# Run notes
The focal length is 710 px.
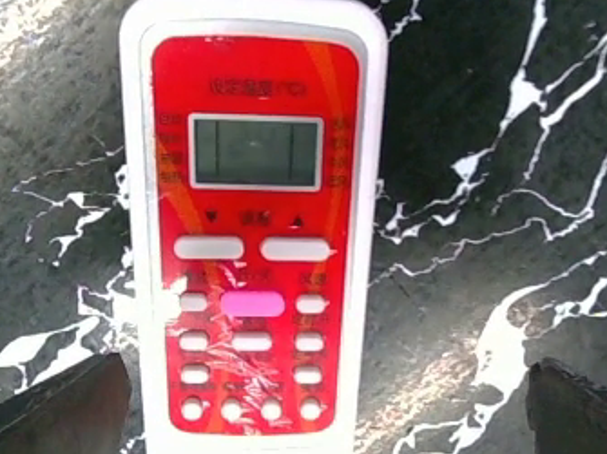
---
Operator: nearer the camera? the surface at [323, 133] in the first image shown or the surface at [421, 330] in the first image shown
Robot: the surface at [323, 133] in the first image shown
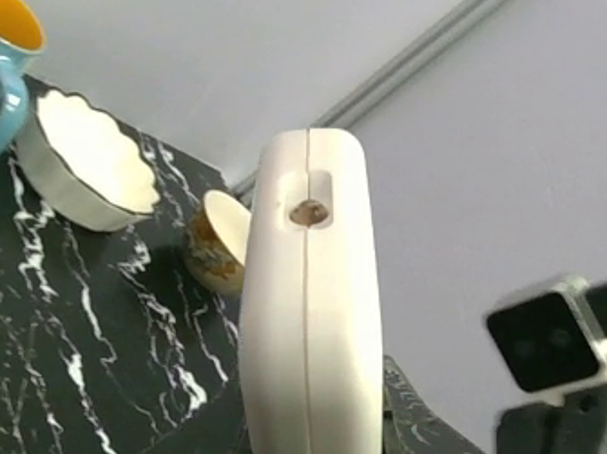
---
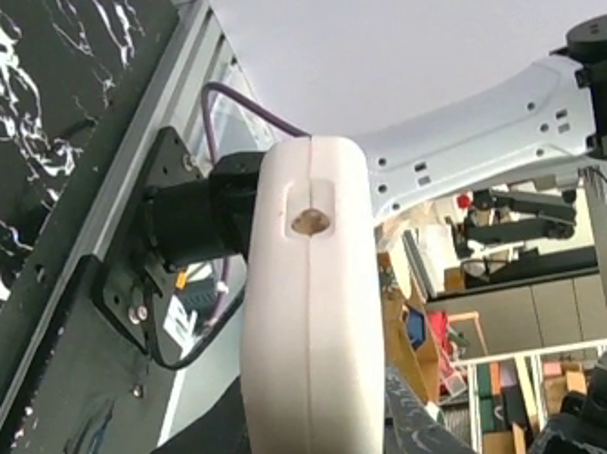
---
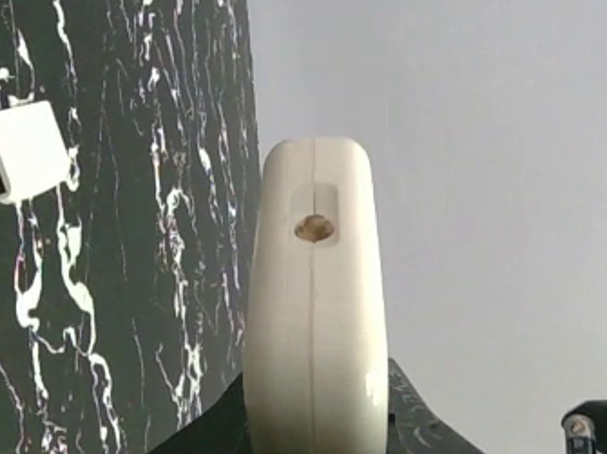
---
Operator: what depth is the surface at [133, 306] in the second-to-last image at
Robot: roughly 50.2 cm
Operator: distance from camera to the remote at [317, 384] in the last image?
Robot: roughly 7.8 cm
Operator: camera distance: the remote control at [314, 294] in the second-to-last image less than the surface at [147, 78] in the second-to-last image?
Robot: yes
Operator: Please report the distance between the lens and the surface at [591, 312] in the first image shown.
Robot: roughly 18.7 cm
